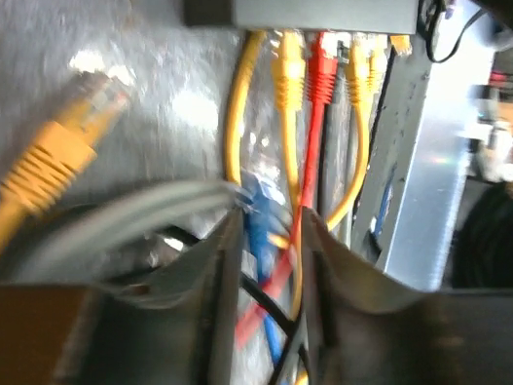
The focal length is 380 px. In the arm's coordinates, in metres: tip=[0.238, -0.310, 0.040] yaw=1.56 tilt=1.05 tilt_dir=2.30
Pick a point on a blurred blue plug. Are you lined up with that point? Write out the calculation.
Blurred blue plug: pixel (255, 227)
Going straight down, the gripper lands at: (222, 203)
Error right in the picture: about 0.013 m
Error up in the picture: about -0.014 m
Picture right, in the arm's axes = (cos(yaw), sin(yaw)) = (cos(1.56), sin(1.56)) = (0.011, 1.000)
Picture up, in the arm's axes = (-sin(yaw), cos(yaw)) = (-1.000, 0.011)
Move = error right * picture right + error up * picture up = 0.013 * (0.011, 1.000) + (-0.014) * (-1.000, 0.011) = (0.014, 0.013) m
Target = tip + move = (0.238, -0.310) + (0.014, 0.013) = (0.252, -0.297) m
Length of the move = sqrt(0.014^2 + 0.013^2) = 0.019 m
Lined up (within 0.02 m)? 0.019 < 0.02, so yes
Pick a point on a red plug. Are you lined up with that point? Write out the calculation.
Red plug: pixel (320, 76)
Going straight down, the gripper lands at: (222, 203)
Error right in the picture: about 0.057 m
Error up in the picture: about 0.053 m
Picture right, in the arm's axes = (cos(yaw), sin(yaw)) = (cos(1.56), sin(1.56)) = (0.011, 1.000)
Picture up, in the arm's axes = (-sin(yaw), cos(yaw)) = (-1.000, 0.011)
Move = error right * picture right + error up * picture up = 0.057 * (0.011, 1.000) + 0.053 * (-1.000, 0.011) = (-0.052, 0.058) m
Target = tip + move = (0.238, -0.310) + (-0.052, 0.058) = (0.186, -0.252) m
Length of the move = sqrt((-0.052)^2 + 0.058^2) = 0.078 m
Lined up (within 0.02 m)? 0.078 >= 0.02, so no
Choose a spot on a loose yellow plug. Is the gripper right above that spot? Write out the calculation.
Loose yellow plug: pixel (60, 144)
Going straight down, the gripper lands at: (222, 203)
Error right in the picture: about -0.065 m
Error up in the picture: about 0.037 m
Picture right, in the arm's axes = (cos(yaw), sin(yaw)) = (cos(1.56), sin(1.56)) = (0.011, 1.000)
Picture up, in the arm's axes = (-sin(yaw), cos(yaw)) = (-1.000, 0.011)
Move = error right * picture right + error up * picture up = -0.065 * (0.011, 1.000) + 0.037 * (-1.000, 0.011) = (-0.038, -0.065) m
Target = tip + move = (0.238, -0.310) + (-0.038, -0.065) = (0.200, -0.375) m
Length of the move = sqrt((-0.038)^2 + (-0.065)^2) = 0.075 m
Lined up (within 0.02 m)? 0.075 >= 0.02, so no
